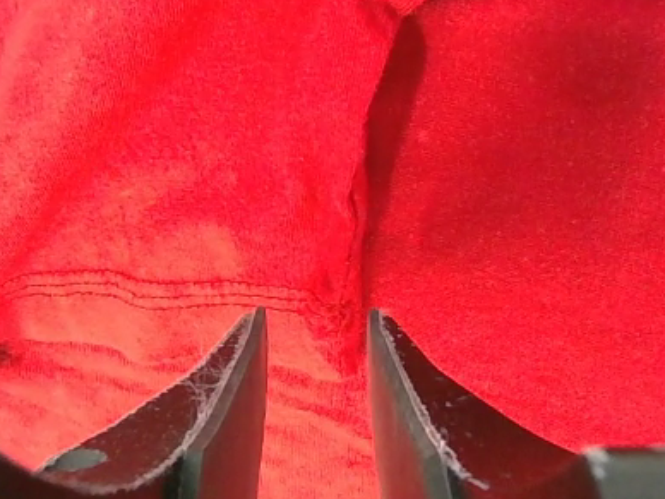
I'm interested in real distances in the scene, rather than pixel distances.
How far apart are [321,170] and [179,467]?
0.09 meters

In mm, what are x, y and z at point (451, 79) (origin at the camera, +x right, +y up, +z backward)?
(25, 35, -139)

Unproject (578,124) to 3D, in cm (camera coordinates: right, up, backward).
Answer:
(4.9, 2.5, -13.4)

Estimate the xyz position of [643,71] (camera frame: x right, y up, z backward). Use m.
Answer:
(0.059, 0.034, -0.126)

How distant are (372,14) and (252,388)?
0.08 meters

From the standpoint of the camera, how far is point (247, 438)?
11.2 centimetres

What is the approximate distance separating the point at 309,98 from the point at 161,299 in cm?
7.4

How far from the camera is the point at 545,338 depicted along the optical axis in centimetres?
15.5

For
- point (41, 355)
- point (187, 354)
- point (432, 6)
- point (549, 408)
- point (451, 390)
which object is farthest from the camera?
point (41, 355)

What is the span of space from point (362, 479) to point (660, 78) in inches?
5.03

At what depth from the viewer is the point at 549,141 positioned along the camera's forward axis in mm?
138

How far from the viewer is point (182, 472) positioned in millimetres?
69

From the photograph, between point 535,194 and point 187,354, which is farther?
point 187,354

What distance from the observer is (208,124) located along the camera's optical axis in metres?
0.16

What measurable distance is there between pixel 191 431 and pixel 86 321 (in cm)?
13.1

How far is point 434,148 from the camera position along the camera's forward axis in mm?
146

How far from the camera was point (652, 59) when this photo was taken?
125mm

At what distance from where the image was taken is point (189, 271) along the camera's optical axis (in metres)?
0.18

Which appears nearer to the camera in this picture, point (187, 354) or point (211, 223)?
point (211, 223)

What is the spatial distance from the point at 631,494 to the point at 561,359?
0.13 meters

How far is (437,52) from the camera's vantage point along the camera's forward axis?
0.14 m

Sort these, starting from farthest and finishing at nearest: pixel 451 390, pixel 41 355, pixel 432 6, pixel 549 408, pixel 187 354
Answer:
pixel 41 355, pixel 187 354, pixel 549 408, pixel 432 6, pixel 451 390

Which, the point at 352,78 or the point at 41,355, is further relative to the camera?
the point at 41,355
